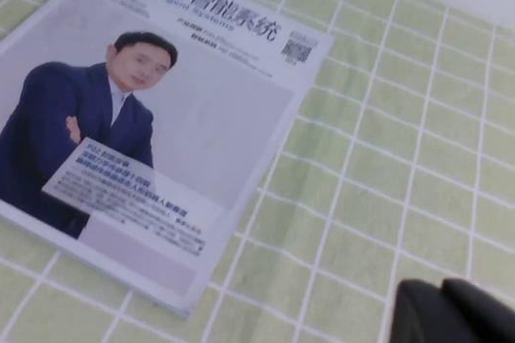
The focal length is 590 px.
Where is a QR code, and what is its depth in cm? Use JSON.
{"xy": [296, 51], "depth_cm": 49.9}
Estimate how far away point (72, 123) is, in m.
0.40
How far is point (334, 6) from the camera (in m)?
0.55
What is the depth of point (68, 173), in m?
0.38
